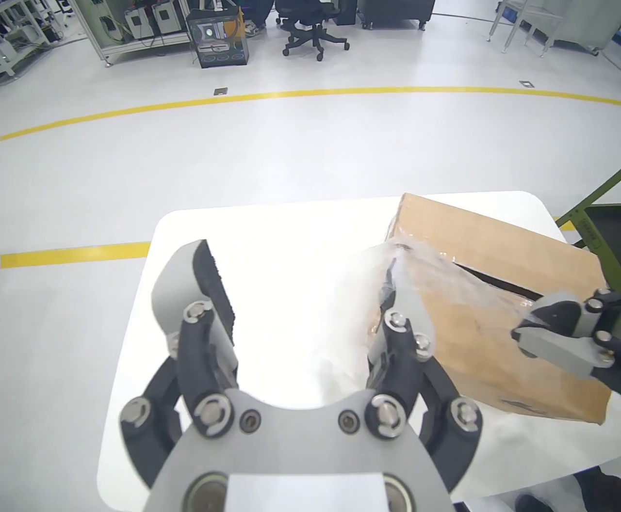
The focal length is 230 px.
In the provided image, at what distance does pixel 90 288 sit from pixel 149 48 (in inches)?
119.98

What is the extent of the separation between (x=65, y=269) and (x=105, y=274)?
26.5 centimetres

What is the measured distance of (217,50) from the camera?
2.146 m

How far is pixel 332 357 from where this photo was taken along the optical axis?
1.383ft

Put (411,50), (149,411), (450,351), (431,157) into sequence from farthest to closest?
1. (411,50)
2. (431,157)
3. (450,351)
4. (149,411)

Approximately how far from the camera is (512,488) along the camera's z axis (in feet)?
1.034

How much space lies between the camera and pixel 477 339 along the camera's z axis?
27.0cm

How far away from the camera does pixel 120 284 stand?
1.164 meters

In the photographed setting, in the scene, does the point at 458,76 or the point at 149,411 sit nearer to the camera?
the point at 149,411

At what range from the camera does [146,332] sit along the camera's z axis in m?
0.450

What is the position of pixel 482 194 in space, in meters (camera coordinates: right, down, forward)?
(0.469, -0.168, 0.583)

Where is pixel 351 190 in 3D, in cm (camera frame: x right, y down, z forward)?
(30.8, -41.8, 142.6)

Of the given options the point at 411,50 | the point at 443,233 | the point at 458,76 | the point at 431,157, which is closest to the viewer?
the point at 443,233

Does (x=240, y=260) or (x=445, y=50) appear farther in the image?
(x=445, y=50)

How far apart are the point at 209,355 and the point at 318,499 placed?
0.172ft

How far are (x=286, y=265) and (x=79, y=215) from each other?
5.407ft

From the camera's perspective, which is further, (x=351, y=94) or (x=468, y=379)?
(x=351, y=94)

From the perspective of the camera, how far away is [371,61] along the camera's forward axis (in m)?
2.217

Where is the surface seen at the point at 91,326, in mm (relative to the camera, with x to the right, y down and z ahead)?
(-1013, 327, 1062)

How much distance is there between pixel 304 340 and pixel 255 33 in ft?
11.874

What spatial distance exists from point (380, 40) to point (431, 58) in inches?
25.20

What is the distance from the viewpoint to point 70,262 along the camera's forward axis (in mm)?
1229

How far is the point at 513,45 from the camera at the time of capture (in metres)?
2.528
